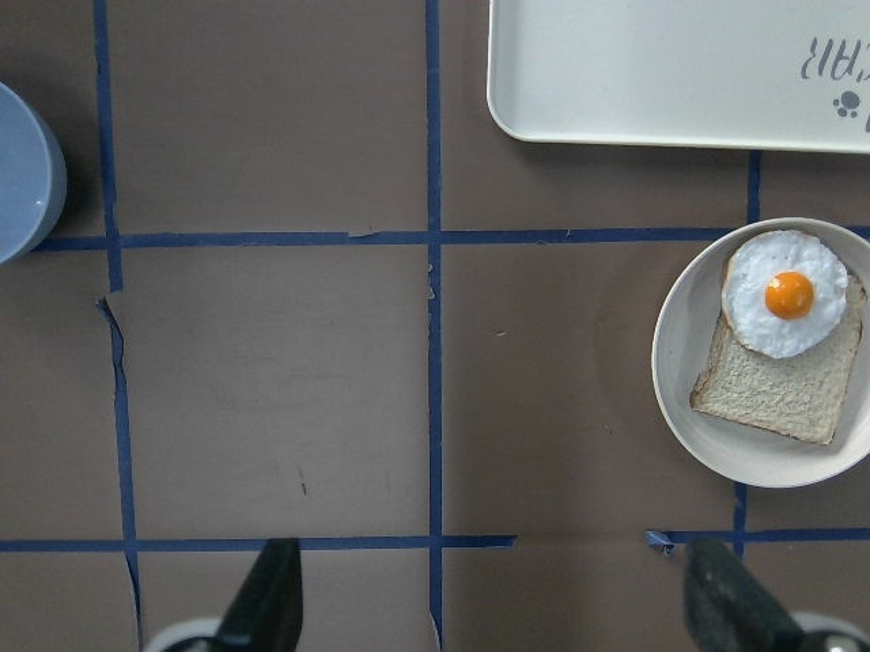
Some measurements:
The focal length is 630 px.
teleop check: sideways distance from claw to the bread in centimetres?
That's 24.6cm right.
my fingertips and the plate located at x=753, y=455: how far apart in centimetres?
It's 39.1cm.
What distance along the pointing axis separates the jaws from the bread in centimetres?
30.7cm ahead.
